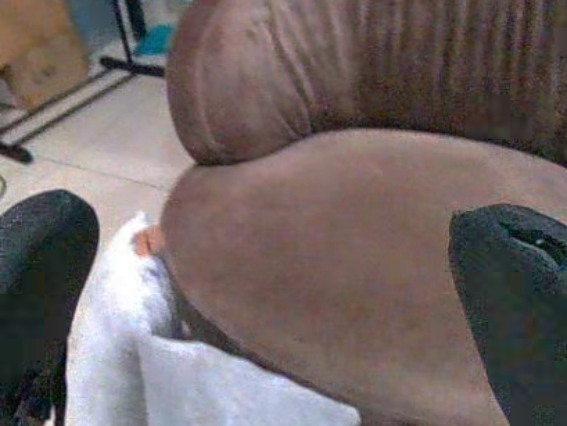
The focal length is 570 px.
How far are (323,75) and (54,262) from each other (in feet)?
3.09

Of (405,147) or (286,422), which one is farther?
(405,147)

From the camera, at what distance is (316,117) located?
1.02 metres

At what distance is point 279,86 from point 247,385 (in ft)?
1.67

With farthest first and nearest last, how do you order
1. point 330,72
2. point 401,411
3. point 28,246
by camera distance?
point 330,72 → point 401,411 → point 28,246

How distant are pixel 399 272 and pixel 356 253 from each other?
2.35 inches

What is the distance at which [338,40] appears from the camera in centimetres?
96.4

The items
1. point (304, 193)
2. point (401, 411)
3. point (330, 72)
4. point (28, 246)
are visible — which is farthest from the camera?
point (330, 72)

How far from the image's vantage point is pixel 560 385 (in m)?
0.08

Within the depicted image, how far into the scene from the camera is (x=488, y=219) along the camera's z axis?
3.59 inches

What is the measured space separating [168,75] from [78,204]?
0.87 metres

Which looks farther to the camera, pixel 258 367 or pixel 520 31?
pixel 520 31

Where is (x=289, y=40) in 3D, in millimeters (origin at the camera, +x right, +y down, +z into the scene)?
(9, -289, 941)

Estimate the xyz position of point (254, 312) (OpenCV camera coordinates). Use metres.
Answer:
(-0.038, 0.125, 0.720)

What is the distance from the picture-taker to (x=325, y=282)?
716mm

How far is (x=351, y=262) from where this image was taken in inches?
28.73

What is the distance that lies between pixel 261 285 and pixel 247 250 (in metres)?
0.06

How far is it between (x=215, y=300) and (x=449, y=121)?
0.51 m

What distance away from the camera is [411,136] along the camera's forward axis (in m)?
0.99

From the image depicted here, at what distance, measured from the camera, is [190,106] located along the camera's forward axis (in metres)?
0.91

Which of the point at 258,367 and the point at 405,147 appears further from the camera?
the point at 405,147

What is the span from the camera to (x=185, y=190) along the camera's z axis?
943 millimetres

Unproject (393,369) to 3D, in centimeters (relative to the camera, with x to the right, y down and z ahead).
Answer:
(11.8, 17.0, 64.1)
